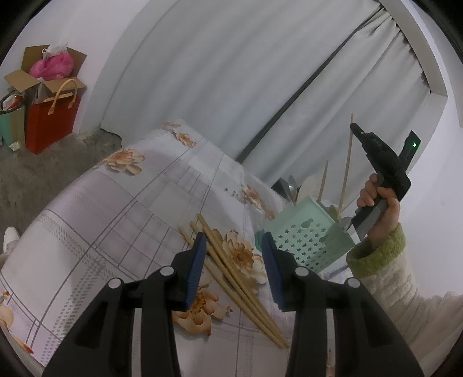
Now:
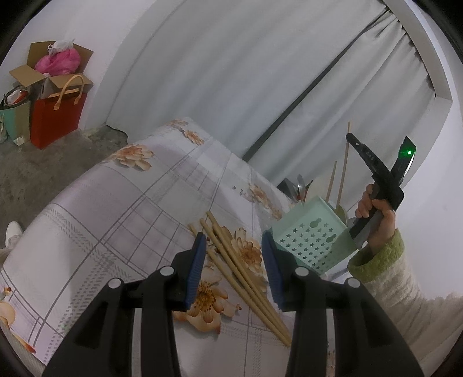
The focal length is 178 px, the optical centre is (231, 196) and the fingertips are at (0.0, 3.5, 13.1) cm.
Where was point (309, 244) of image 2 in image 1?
[302, 244]
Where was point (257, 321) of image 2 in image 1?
[249, 322]
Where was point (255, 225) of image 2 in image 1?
[247, 226]
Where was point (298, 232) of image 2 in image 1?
[290, 232]
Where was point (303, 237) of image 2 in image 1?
[296, 237]
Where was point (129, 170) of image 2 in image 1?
[120, 175]
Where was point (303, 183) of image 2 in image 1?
[294, 184]
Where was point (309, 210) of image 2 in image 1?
[300, 211]
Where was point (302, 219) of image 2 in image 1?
[293, 220]
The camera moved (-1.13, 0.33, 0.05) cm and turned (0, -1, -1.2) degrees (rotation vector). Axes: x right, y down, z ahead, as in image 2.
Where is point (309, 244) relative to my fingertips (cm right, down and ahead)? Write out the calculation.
In image 1: (302, 244)
Lens distortion: small
Corrected for the turn = (302, 244) rotated by (0, 1, 1.2) degrees = (305, 246)
Parallax in x = 305 − 309 = -4 px, too small to triangulate
Estimated depth ≈ 32.7 cm
Right of the camera ≈ 15.7 cm
Down from the camera ≈ 9.6 cm
From the fingertips = (right, down, depth) − fingertips = (15.7, 9.6, 32.7) − (0.0, 3.5, 13.1) = (15.7, 6.1, 19.6) cm
Is that point where the fingertips would close? no
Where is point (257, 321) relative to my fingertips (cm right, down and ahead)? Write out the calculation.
In image 1: (249, 322)
Lens distortion: too large to triangulate
Estimated depth ≈ 19.6 cm
Right of the camera ≈ 3.5 cm
Down from the camera ≈ 16.9 cm
From the fingertips = (right, down, depth) − fingertips = (3.5, 16.9, 19.6) − (0.0, 3.5, 13.1) = (3.5, 13.4, 6.5) cm
Is that point where the fingertips would close? no
